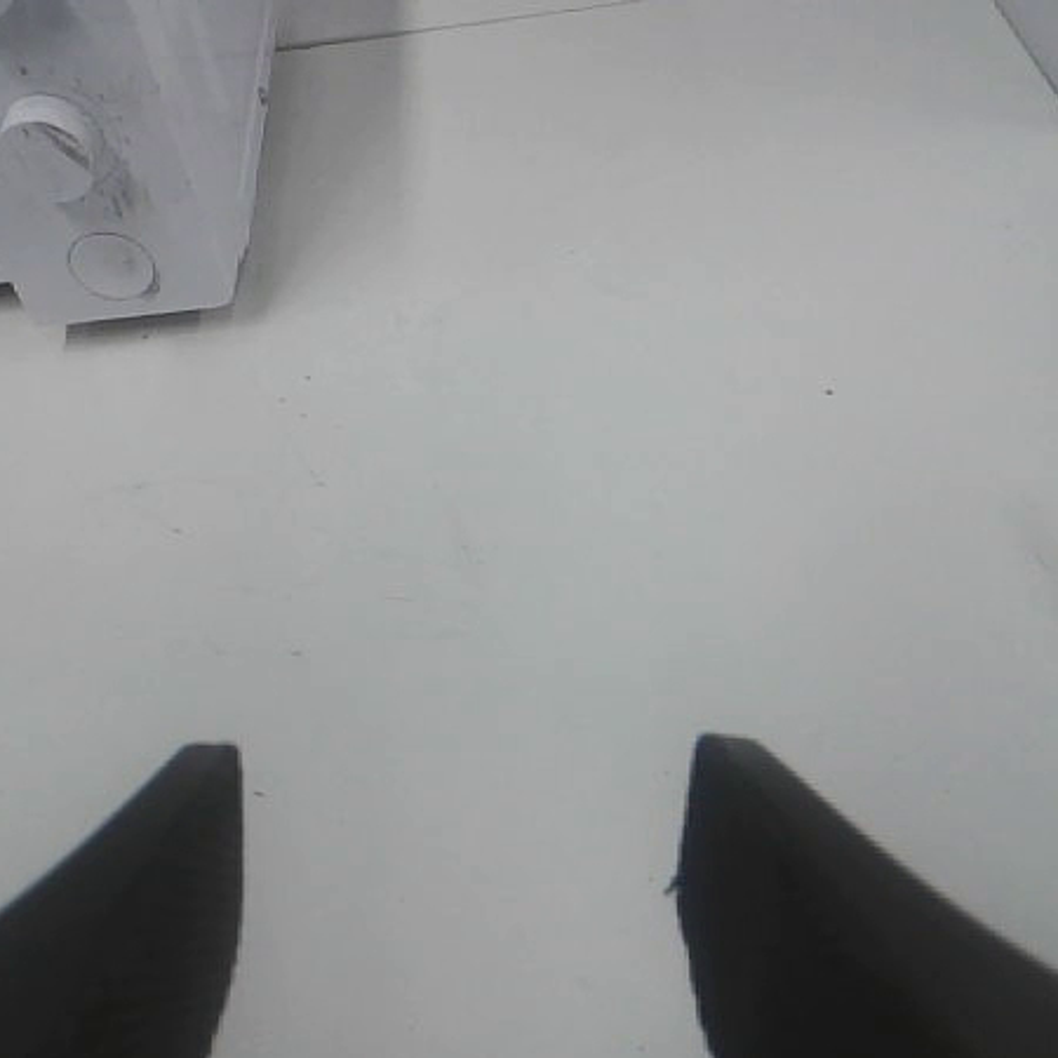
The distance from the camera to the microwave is four hundred forty-six millimetres.
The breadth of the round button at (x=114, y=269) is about thirty-six millimetres.
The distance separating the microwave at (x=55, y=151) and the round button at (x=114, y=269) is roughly seventy millimetres.
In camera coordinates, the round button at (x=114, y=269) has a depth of five hundred nine millimetres.
